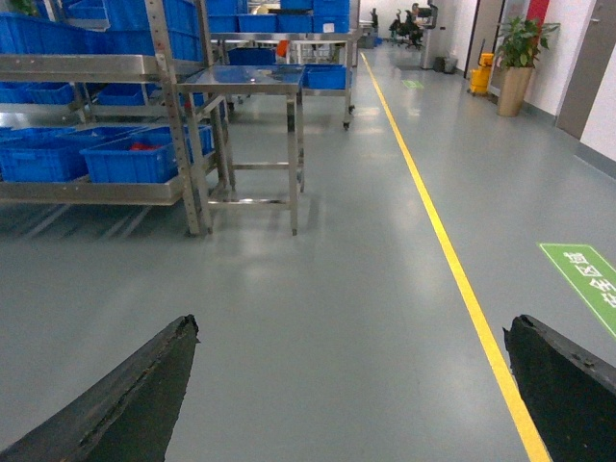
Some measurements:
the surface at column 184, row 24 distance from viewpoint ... 2.03 m.
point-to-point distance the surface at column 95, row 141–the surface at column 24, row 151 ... 0.41 m.
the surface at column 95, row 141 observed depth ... 2.16 m.
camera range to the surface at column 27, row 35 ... 1.59 m.
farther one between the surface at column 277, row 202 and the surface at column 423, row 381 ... The surface at column 277, row 202.
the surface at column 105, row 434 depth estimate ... 0.06 m.
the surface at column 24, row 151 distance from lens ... 1.80 m.
